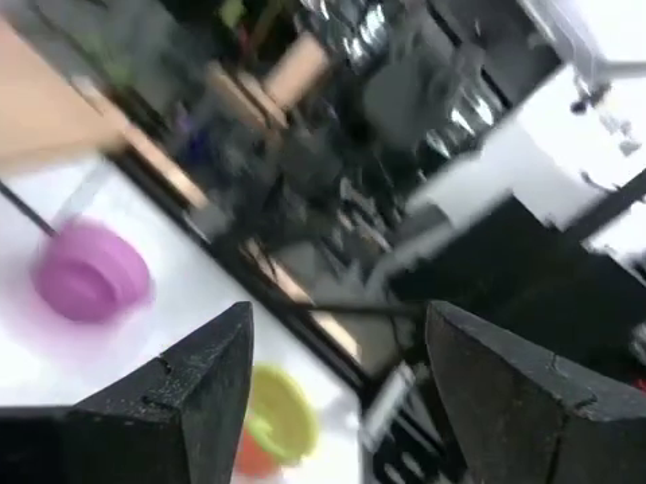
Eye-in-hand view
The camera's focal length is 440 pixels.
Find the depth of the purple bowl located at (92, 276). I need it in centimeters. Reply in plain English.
Seen from the camera, the purple bowl located at (92, 276) lies at a depth of 46.3 centimeters.

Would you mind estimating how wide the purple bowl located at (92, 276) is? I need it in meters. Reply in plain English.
The real-world width of the purple bowl located at (92, 276) is close to 0.108 meters.

